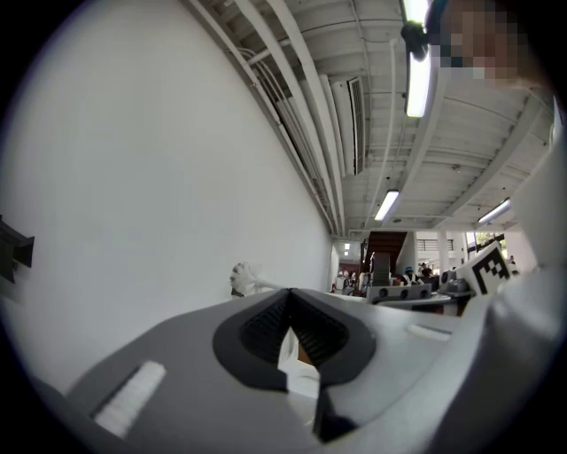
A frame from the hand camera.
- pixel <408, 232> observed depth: 3.32m
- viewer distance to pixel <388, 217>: 2.92m
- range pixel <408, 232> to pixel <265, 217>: 4.63m
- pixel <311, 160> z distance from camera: 1.57m
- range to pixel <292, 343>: 0.88m
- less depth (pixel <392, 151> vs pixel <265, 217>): pixel <265, 217>
